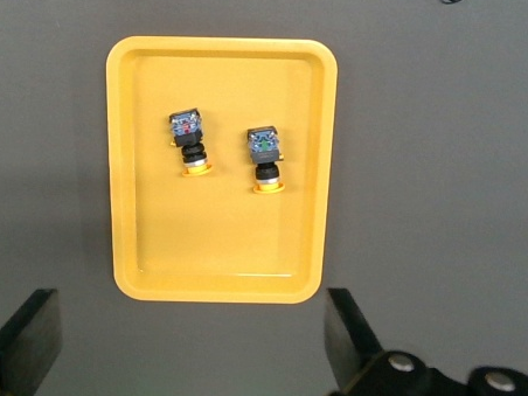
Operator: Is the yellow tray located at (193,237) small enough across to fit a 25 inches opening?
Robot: yes
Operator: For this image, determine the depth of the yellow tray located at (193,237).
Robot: The depth is 23.3 inches.
